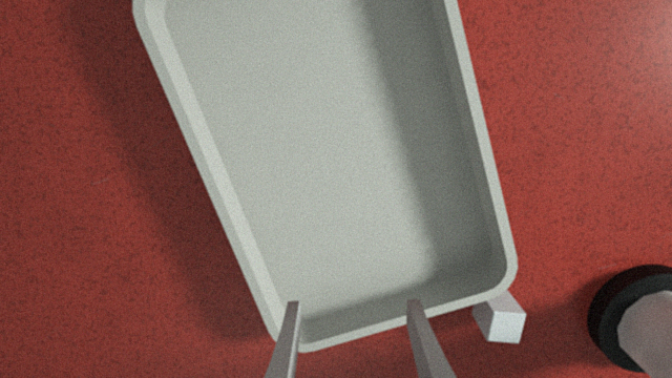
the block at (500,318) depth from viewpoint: 12.5 in
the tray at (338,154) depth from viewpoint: 12.5 in
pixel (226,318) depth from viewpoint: 14.1 in
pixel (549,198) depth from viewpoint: 13.1 in
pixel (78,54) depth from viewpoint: 11.8 in
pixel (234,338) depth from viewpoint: 14.3 in
